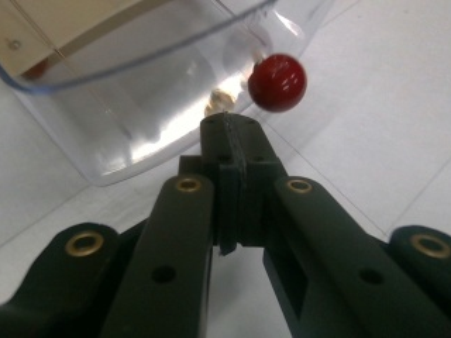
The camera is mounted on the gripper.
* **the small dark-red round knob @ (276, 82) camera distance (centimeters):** 11.0
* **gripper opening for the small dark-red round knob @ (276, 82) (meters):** 0.020
